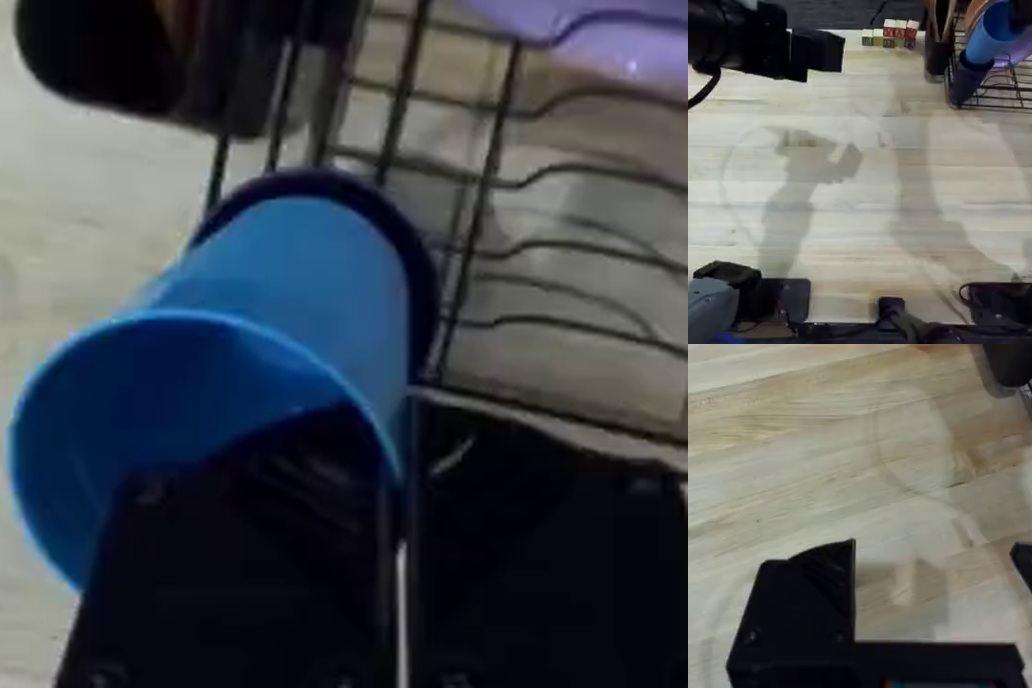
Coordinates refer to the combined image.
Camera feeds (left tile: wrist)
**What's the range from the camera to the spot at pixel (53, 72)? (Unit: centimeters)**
28.9 cm

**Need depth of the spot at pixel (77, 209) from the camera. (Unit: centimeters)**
41.5 cm

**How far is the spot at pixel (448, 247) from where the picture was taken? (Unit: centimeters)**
40.2 cm

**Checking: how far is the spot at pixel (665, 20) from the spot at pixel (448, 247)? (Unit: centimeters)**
11.6 cm

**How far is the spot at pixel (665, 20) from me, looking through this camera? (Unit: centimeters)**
35.3 cm

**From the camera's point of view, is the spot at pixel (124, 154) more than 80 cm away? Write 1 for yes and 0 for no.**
0

